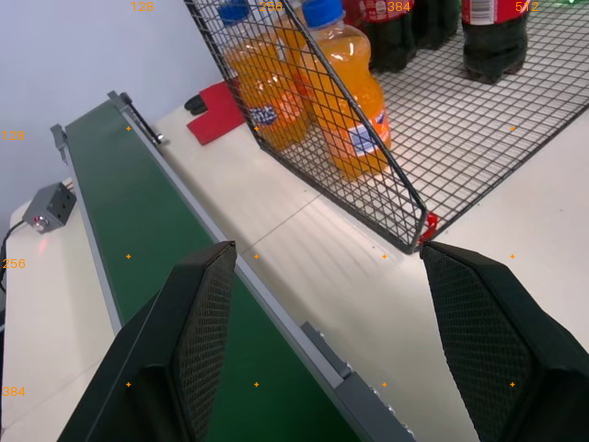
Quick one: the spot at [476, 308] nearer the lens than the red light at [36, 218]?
Yes.

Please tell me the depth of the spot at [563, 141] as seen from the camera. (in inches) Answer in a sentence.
It's roughly 12.1 in from the lens.

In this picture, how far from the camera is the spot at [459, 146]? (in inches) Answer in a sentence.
It's about 13.6 in away.

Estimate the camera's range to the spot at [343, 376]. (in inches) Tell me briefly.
Around 6.7 in.

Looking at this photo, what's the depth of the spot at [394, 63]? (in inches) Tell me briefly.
About 17.9 in from the camera.

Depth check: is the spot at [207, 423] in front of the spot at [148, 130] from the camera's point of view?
Yes.

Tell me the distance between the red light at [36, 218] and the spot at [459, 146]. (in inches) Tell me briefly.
Somewhere around 20.7 in.

